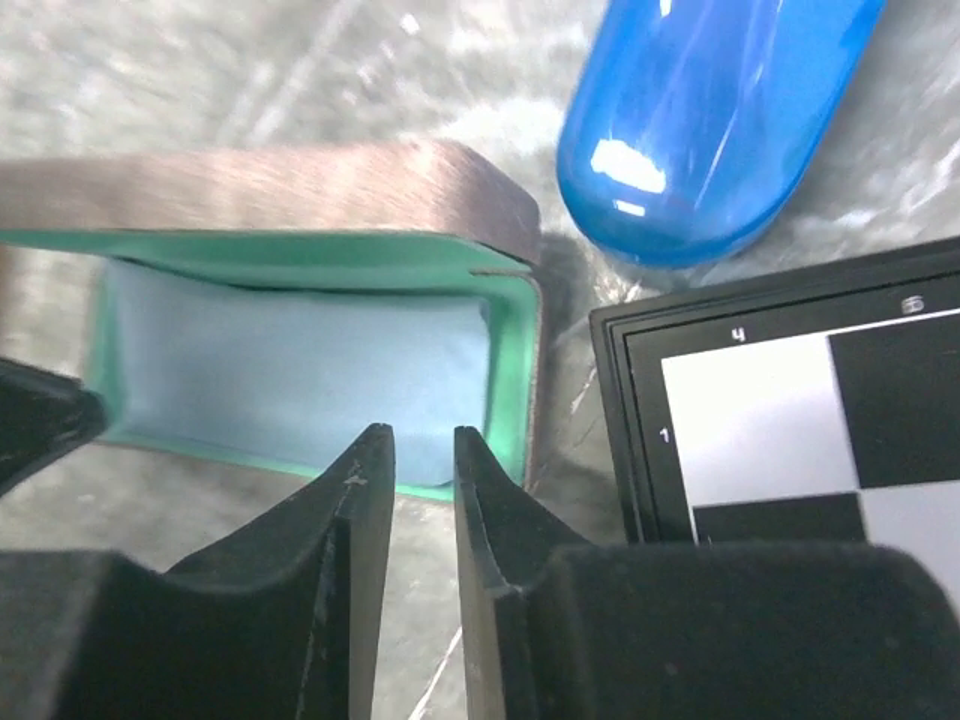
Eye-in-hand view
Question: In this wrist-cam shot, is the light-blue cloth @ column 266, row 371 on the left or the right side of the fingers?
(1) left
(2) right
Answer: (1)

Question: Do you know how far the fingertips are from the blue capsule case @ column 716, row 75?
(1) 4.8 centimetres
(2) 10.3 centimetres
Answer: (2)

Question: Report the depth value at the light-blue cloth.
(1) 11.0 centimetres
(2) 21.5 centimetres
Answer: (2)

